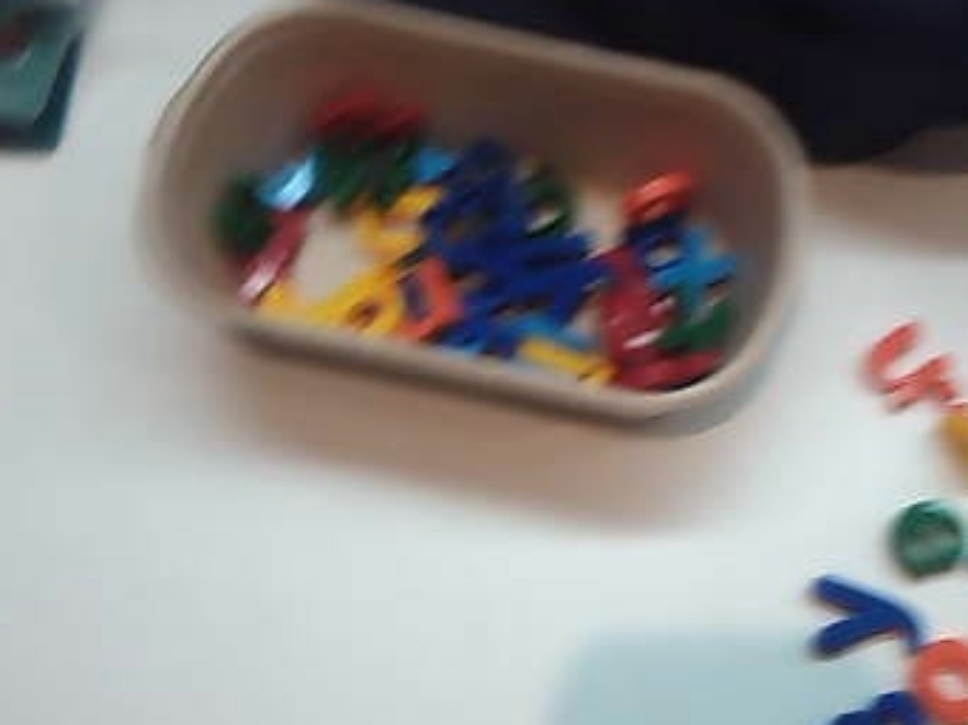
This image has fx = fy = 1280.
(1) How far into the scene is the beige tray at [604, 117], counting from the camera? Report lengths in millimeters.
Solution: 413 millimeters from the camera.
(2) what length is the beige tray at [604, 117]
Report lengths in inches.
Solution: Best guess, 7 inches.
